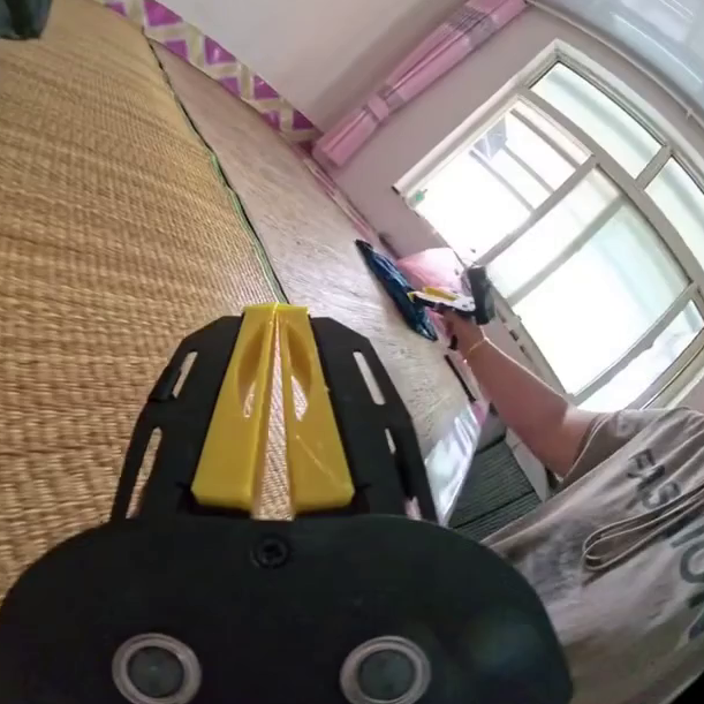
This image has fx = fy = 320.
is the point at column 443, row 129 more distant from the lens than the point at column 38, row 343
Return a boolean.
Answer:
true
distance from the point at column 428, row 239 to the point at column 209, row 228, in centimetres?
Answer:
approximately 206.8cm
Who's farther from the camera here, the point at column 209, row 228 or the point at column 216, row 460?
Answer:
the point at column 209, row 228
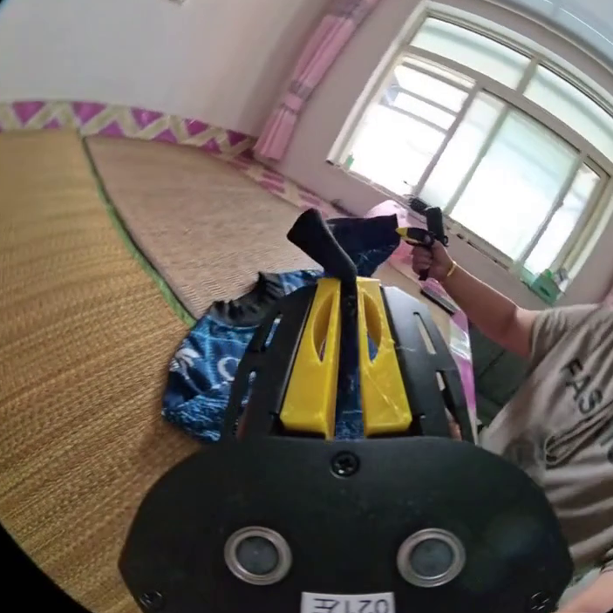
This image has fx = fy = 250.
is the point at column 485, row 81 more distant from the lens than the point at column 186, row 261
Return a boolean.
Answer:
true
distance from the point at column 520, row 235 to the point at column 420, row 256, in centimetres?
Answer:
approximately 188.6cm
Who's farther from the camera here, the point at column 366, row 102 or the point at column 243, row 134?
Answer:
the point at column 243, row 134
